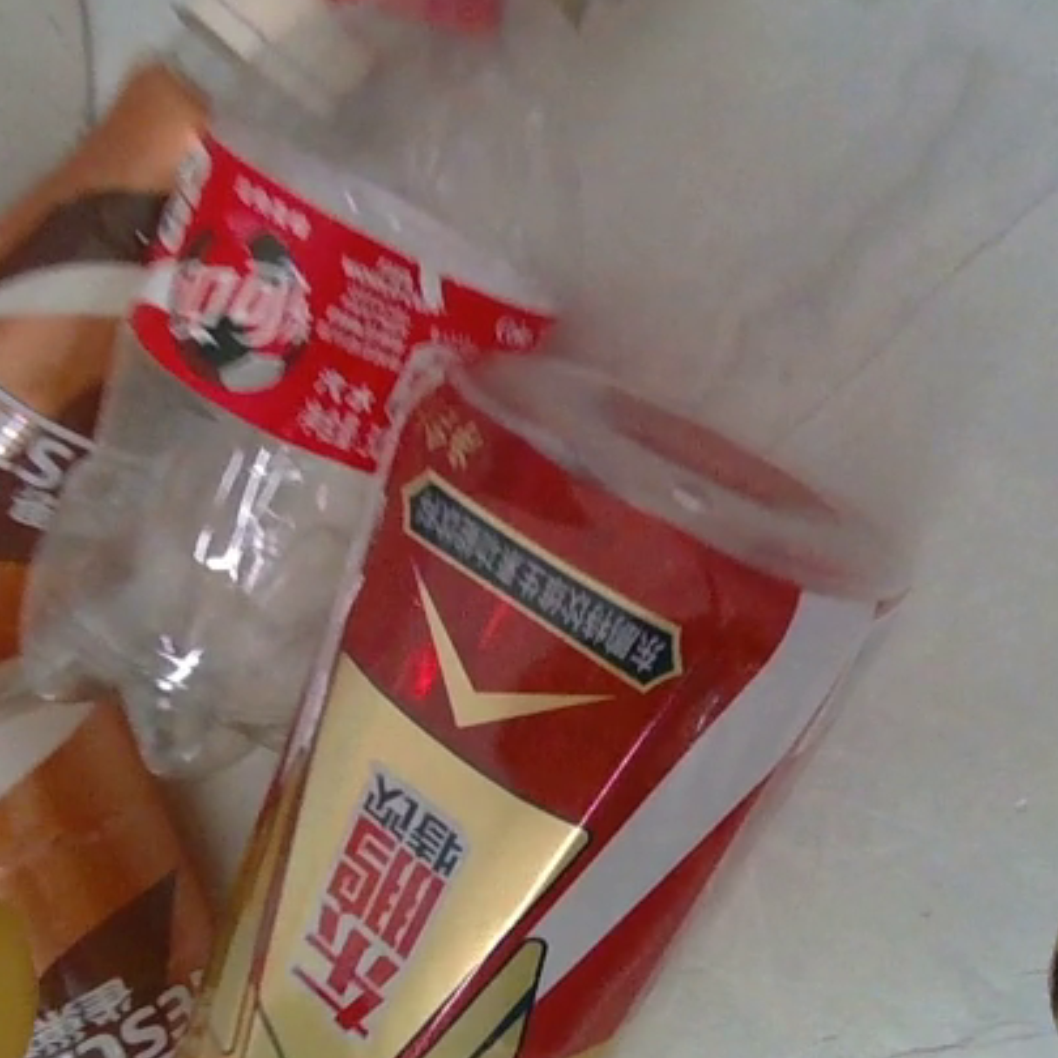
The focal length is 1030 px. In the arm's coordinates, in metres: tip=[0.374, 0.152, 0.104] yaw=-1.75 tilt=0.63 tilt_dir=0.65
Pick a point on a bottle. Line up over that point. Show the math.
Bottle: pixel (369, 207)
Where the gripper would land: (659, 854)
Error right in the image: about -0.043 m
Error up in the image: about 0.082 m
Image right, in the arm's axes = (cos(yaw), sin(yaw)) = (cos(-1.75), sin(-1.75)) = (-0.178, -0.984)
Image up, in the arm's axes = (-sin(yaw), cos(yaw)) = (0.984, -0.178)
Move = error right * image right + error up * image up = -0.043 * (-0.178, -0.984) + 0.082 * (0.984, -0.178) = (0.088, 0.028) m
New position = tip + move = (0.374, 0.152) + (0.088, 0.028) = (0.462, 0.180) m
Length of the move = sqrt(0.088^2 + 0.028^2) = 0.092 m
Lined up before the move (within 0.02 m)? 0.092 >= 0.02, so no
